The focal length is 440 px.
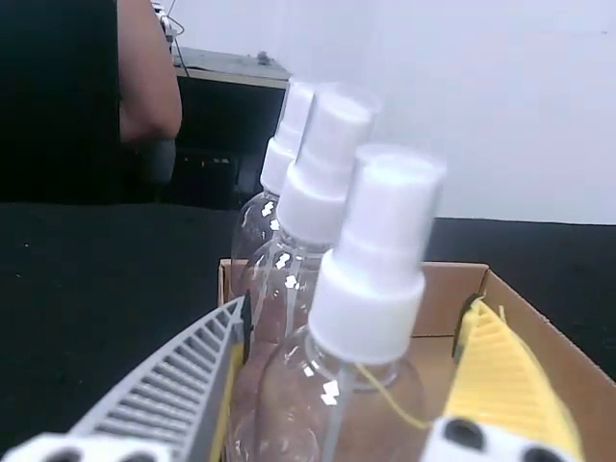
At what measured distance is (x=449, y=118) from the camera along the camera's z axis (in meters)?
1.169

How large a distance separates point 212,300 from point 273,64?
192.6 centimetres

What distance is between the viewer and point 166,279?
0.310 m

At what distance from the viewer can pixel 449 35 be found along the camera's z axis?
1.169m

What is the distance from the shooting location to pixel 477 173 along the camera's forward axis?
3.517 feet

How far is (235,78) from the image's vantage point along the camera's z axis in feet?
5.575

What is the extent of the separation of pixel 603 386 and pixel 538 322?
4.4 centimetres

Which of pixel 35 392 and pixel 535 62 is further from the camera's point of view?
pixel 535 62

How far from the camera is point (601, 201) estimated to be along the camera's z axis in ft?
2.605

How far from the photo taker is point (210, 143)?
1797 mm

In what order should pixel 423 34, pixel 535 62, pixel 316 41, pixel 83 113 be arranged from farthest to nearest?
pixel 316 41
pixel 423 34
pixel 535 62
pixel 83 113

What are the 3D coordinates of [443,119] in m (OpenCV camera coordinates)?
(0.397, -0.288, 1.190)

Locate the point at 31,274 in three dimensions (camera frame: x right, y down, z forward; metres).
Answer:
(-0.174, 0.032, 0.289)

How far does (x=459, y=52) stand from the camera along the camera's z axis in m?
1.131

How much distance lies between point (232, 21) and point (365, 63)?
2.390ft

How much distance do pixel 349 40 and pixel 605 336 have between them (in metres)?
1.502

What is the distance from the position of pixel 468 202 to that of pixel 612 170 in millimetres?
354

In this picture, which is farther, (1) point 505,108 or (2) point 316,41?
(2) point 316,41

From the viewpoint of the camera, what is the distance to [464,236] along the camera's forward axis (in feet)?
1.549

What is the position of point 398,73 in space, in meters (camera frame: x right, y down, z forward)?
(0.320, -0.476, 1.371)

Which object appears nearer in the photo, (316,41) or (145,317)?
(145,317)

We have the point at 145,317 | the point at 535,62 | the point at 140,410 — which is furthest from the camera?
the point at 535,62

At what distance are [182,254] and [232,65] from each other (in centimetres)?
161.0
